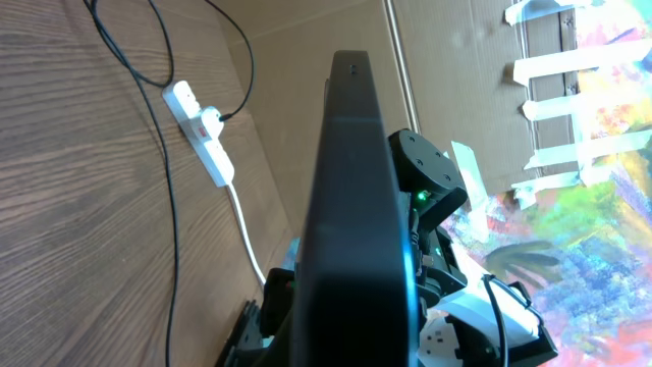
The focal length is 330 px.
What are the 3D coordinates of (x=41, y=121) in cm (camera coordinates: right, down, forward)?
(-29.3, -6.4, 33.6)

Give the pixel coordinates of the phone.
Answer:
(356,204)

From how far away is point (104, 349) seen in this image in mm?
341

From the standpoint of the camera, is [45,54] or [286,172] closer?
[45,54]

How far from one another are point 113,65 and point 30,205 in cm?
23.9

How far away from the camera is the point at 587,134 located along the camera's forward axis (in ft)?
2.907

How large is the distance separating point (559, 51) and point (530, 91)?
0.365 feet

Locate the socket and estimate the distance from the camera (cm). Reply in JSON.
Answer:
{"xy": [202, 133], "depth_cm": 57.5}

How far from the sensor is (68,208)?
342 millimetres

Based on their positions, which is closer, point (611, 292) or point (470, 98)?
point (470, 98)

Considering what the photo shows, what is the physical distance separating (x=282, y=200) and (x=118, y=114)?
0.618m

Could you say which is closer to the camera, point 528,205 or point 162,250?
point 162,250

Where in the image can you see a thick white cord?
(243,229)

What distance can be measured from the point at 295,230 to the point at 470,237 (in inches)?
21.36

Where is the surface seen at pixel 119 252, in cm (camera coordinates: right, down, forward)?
(-24.6, 8.1, 39.0)

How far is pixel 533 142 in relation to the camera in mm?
906

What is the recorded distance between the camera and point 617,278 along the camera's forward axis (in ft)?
3.301

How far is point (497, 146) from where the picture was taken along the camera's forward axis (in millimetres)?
918

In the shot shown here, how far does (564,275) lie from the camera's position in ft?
3.380

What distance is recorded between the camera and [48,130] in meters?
0.340
